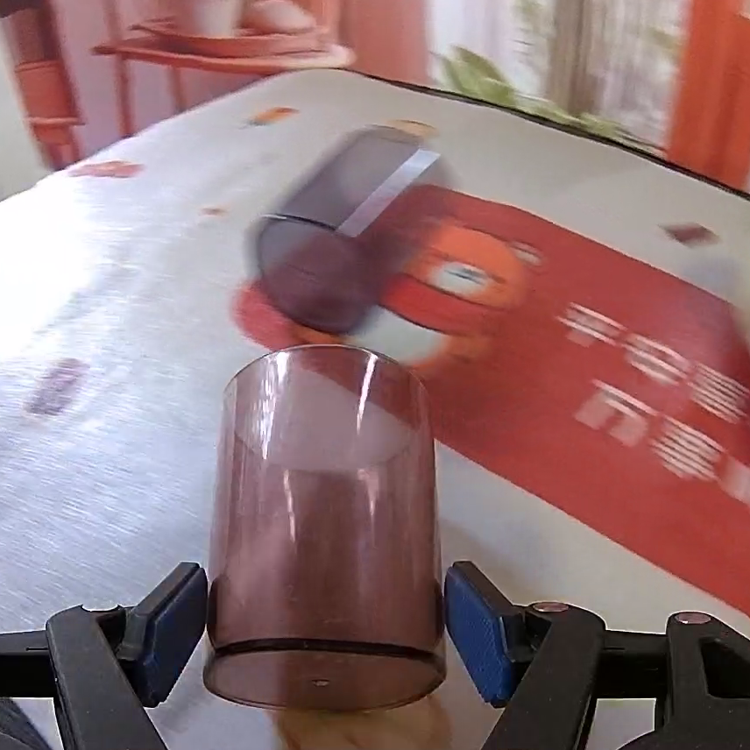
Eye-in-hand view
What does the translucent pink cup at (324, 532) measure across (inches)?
1.9 inches
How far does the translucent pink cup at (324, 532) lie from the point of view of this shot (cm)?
12.7 centimetres
